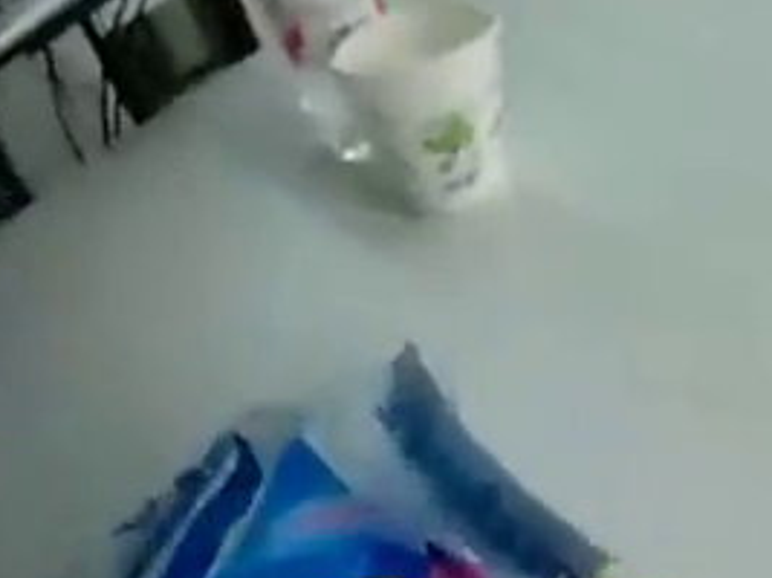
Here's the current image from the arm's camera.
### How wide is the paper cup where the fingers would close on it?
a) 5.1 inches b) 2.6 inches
b

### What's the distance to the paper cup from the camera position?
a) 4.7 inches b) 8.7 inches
b

